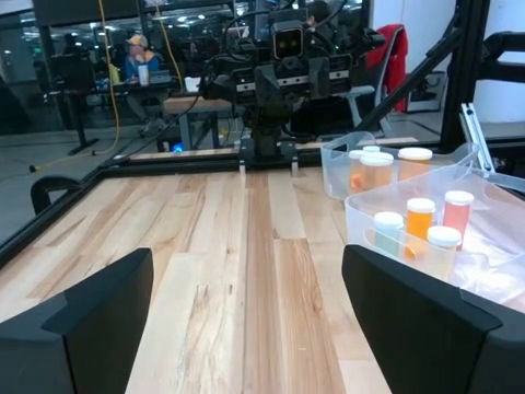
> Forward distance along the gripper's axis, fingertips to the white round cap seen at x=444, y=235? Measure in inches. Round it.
8
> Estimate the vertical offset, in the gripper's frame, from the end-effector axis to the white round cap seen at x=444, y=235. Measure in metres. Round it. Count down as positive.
0.08
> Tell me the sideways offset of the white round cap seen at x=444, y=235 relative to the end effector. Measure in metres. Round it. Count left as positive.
-0.20
